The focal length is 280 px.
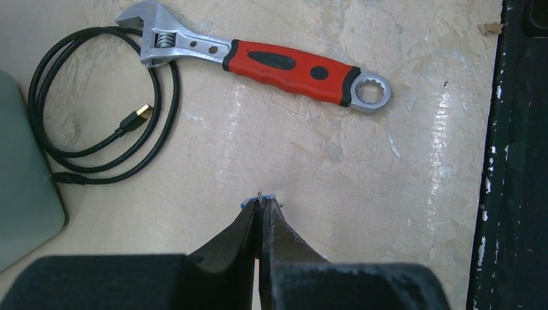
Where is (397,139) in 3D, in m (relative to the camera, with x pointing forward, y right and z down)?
(0.211, 0.091, -0.013)

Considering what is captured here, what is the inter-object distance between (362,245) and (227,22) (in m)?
0.225

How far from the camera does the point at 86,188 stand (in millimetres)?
256

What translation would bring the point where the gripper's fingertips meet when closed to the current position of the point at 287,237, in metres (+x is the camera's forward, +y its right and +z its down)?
(-0.055, 0.011, 0.003)

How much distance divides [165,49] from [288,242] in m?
0.224

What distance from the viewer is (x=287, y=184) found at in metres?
0.221

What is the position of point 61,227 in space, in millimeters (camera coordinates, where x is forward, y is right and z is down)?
(247, -193, 64)

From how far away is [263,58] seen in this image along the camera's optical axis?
22.4 centimetres

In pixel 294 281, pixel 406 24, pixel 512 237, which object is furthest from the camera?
pixel 406 24

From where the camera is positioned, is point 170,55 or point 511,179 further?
point 170,55

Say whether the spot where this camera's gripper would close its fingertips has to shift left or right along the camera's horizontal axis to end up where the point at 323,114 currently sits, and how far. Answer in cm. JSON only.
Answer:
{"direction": "right", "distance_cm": 4.4}

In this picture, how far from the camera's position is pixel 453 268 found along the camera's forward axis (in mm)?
189

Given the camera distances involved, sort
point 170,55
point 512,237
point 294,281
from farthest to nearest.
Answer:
point 170,55, point 512,237, point 294,281

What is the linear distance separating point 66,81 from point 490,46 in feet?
1.261

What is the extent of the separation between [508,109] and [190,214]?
25.4cm

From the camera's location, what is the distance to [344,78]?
0.697 ft

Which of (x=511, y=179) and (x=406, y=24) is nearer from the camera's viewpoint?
(x=511, y=179)

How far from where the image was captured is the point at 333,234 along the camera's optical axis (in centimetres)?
20.8

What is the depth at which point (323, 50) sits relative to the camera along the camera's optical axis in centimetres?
23.4

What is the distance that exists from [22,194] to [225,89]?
0.599 feet

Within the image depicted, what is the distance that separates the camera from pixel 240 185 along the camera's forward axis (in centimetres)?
22.8

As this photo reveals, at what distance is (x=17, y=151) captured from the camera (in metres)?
0.240

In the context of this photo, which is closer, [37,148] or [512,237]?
[512,237]

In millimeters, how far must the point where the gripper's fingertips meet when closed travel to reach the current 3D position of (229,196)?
86

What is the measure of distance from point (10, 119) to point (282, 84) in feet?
0.830

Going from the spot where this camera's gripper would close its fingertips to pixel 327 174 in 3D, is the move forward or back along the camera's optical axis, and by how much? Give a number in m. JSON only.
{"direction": "forward", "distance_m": 0.068}

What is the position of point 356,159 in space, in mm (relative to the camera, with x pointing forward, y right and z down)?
(214, 61, 2)
